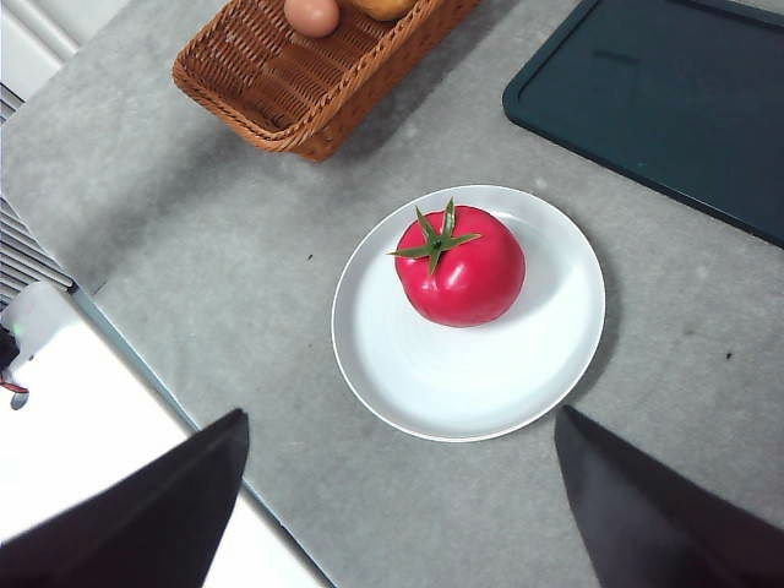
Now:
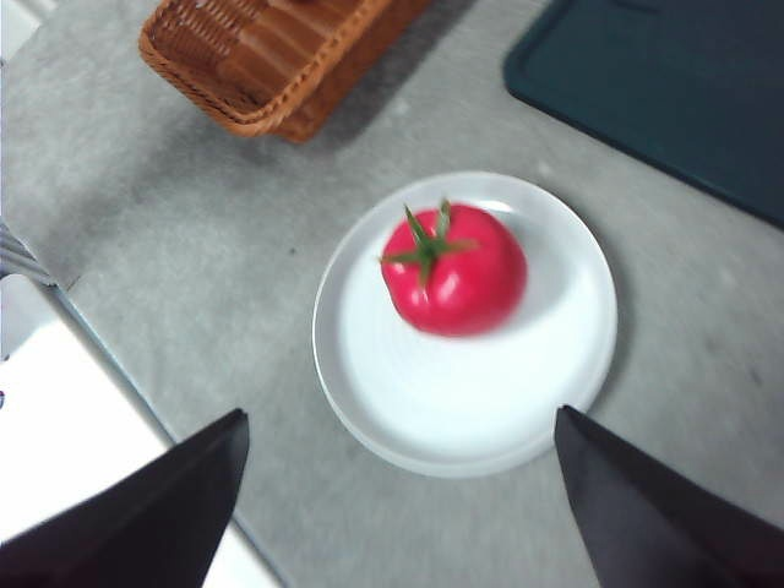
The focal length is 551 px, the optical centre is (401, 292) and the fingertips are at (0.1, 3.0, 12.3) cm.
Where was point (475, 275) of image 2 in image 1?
[480, 264]
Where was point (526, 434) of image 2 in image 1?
[527, 408]
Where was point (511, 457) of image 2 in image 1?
[514, 430]
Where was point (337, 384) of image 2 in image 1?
[354, 370]
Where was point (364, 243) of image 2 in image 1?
[377, 248]
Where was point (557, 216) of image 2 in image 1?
[553, 220]
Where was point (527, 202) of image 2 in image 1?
[525, 210]
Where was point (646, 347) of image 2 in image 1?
[631, 333]
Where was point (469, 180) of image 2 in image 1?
[473, 192]
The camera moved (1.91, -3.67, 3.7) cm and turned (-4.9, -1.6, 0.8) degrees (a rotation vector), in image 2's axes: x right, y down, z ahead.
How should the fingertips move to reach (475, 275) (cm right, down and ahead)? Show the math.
In image 1: (480, 264)
Lens distortion: small
Corrected for the turn = (480, 264) rotated by (4.9, 1.6, -0.8) degrees = (496, 215)
Disparity in y = 215 - 275 = -60 px
Pixels from centre = 215 - 292 = -77 px
Depth = (focal length * move down - pixels from centre * move ahead) / disparity = (551 * (-3.67) - (-77) * 3.7) / (-60) = (-2022.17 - (-284.9)) / (-60) = -1737.27 / (-60) = 29.0 cm
Right of the camera = (x - centre x) * depth / focal length = (475 - 401) * 29.0 / 551 = 3.9 cm
Down from the camera = (y - centre y) * depth / focal length = (275 - 292) * 29.0 / 551 = -0.9 cm
From the fingertips = (right, down, depth) - fingertips = (3.9, -0.9, 29.0) - (0.1, 3.0, 12.3) = (3.8, -3.9, 16.7) cm
Between the fingers? no
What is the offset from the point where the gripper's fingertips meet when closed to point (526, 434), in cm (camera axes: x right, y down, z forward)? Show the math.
In image 1: (527, 408)
Lens distortion: small
Corrected for the turn = (527, 408) rotated by (4.9, 1.6, -0.8) degrees = (543, 358)
Disparity in y = 358 - 434 = -76 px
Pixels from centre = 358 - 292 = 66 px
Depth = (focal length * move down - pixels from centre * move ahead) / disparity = (551 * (-3.67) - 66 * 3.7) / (-76) = (-2022.17 - 244.2) / (-76) = -2266.37 / (-76) = 29.8 cm
Right of the camera = (x - centre x) * depth / focal length = (526 - 401) * 29.8 / 551 = 6.8 cm
Down from the camera = (y - centre y) * depth / focal length = (434 - 292) * 29.8 / 551 = 7.7 cm
From the fingertips = (right, down, depth) - fingertips = (6.8, 7.7, 29.8) - (0.1, 3.0, 12.3) = (6.7, 4.7, 17.5) cm
Between the fingers? no
